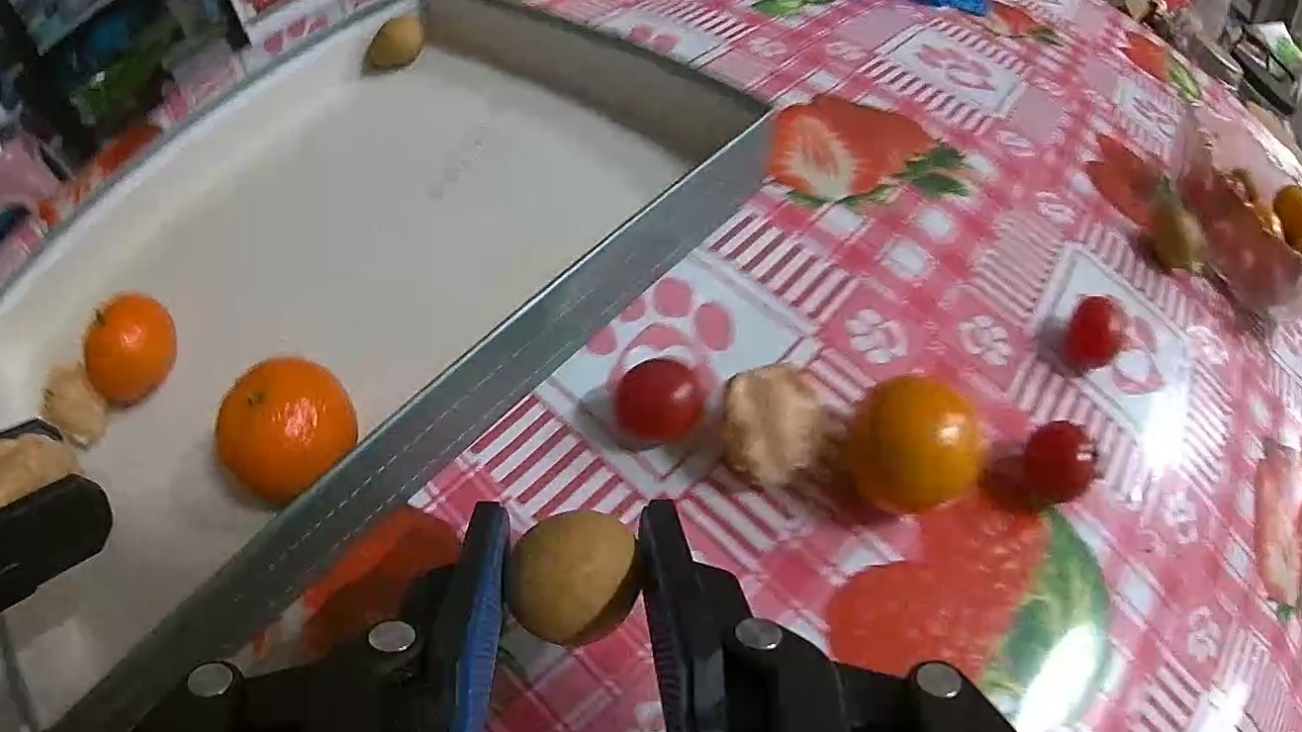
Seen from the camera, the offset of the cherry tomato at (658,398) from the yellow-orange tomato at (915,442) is 0.055 m to the left, 0.009 m up and 0.027 m forward.
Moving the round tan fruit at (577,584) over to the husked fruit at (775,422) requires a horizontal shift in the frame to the right.
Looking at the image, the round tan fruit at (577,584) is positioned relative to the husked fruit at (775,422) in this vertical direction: down.
